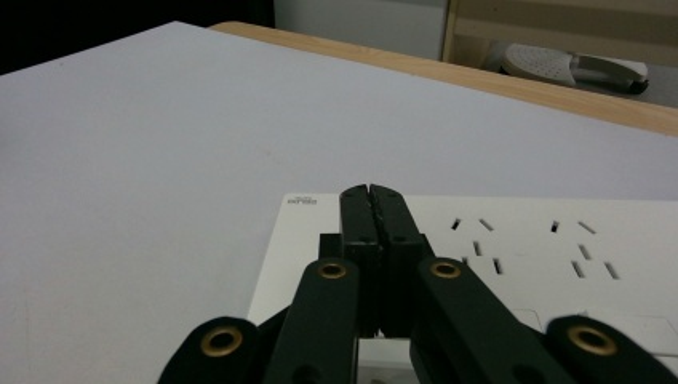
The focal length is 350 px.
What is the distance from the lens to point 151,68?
39.7 cm

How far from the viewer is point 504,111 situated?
281 millimetres

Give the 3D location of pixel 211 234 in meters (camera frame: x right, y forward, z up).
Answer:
(-0.072, 0.198, -0.024)

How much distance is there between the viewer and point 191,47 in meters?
0.444

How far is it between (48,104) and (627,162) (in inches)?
19.26

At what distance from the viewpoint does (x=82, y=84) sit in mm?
373

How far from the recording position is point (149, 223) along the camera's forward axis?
20.7cm

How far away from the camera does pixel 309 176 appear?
0.762ft

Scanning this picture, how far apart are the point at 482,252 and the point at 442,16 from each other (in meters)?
1.366

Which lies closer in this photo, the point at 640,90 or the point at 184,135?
the point at 184,135

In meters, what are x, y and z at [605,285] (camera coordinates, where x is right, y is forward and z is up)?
(0.103, 0.132, -0.036)

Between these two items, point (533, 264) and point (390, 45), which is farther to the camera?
point (390, 45)

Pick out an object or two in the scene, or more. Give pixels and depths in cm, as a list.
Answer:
- power strip (494, 240): 15.2 cm

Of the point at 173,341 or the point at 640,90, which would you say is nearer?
the point at 173,341

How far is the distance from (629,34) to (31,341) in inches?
57.06

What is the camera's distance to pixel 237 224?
202 mm

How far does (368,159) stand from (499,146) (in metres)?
0.094

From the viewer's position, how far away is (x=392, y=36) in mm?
1431
